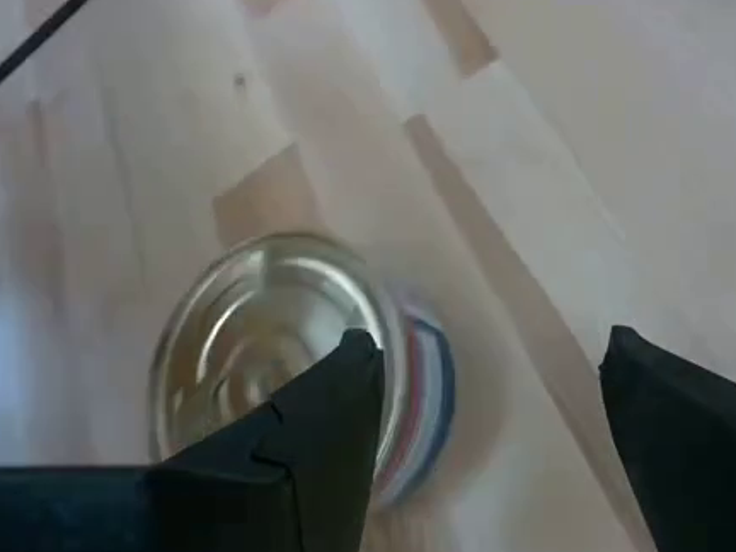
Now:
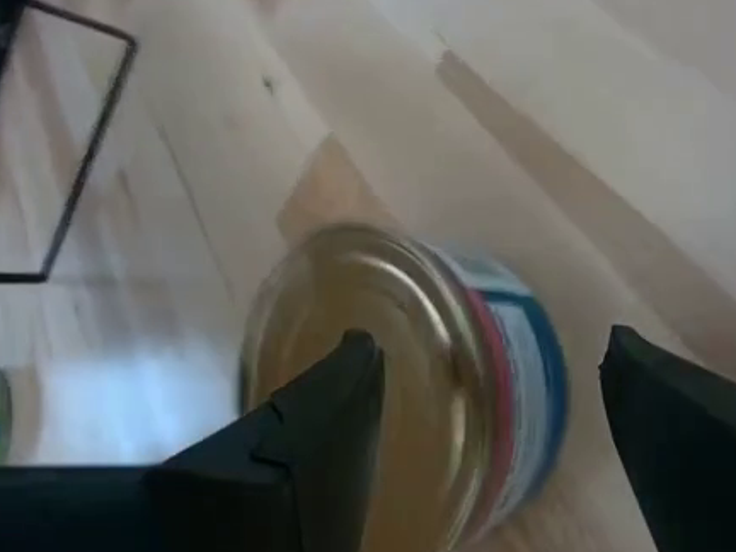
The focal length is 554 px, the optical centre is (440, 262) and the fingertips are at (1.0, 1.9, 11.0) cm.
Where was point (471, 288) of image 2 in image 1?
[406, 314]
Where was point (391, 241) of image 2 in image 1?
[352, 258]
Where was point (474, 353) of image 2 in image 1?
[401, 368]
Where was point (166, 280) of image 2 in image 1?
[60, 228]
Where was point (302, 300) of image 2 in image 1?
[246, 288]
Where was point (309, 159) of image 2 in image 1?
[263, 160]
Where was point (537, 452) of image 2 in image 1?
[421, 457]
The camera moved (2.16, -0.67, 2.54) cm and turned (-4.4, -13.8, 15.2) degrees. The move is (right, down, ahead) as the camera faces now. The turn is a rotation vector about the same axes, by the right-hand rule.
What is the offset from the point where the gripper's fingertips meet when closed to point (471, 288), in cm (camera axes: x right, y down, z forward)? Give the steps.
In image 1: (406, 314)
Lens distortion: small
Corrected for the turn = (406, 314) rotated by (4.4, 13.8, -15.2) degrees = (548, 261)
Shift in x = 548 − 471 = 77 px
Pixels from centre = 548 − 440 = 108 px
Depth = (focal length × move right − pixels from centre × move ahead) ÷ shift = (554 × 2.16 − 108 × 2.54) ÷ 77 = (1196.64 − 274.32) ÷ 77 = 922.32 ÷ 77 = 12.0 cm
Right of the camera = (x − centre x) × depth ÷ focal length = (471 − 440) × 12.0 ÷ 554 = 0.7 cm
Down from the camera = (y − centre y) × depth ÷ focal length = (288 − 262) × 12.0 ÷ 554 = 0.6 cm
Offset = (right, down, depth) − fingertips = (0.7, 0.6, 12.0) − (1.0, 1.9, 11.0) = (-0.3, -1.3, 1.0) cm
Between the fingers? maybe
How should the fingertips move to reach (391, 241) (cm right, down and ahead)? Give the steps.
In image 1: (352, 258)
Lens distortion: small
Corrected for the turn = (352, 258) rotated by (4.4, 13.8, -15.2) degrees = (481, 221)
Shift in x = 481 − 391 = 90 px
Pixels from centre = 481 − 440 = 41 px
Depth = (focal length × move right − pixels from centre × move ahead) ÷ shift = (554 × 2.16 − 41 × 2.54) ÷ 90 = (1196.64 − 104.14) ÷ 90 = 1092.5 ÷ 90 = 12.1 cm
Right of the camera = (x − centre x) × depth ÷ focal length = (391 − 440) × 12.1 ÷ 554 = -1.1 cm
Down from the camera = (y − centre y) × depth ÷ focal length = (241 − 262) × 12.1 ÷ 554 = -0.5 cm
Offset = (right, down, depth) − fingertips = (-1.1, -0.5, 12.1) − (1.0, 1.9, 11.0) = (-2.1, -2.4, 1.1) cm
Between the fingers? no
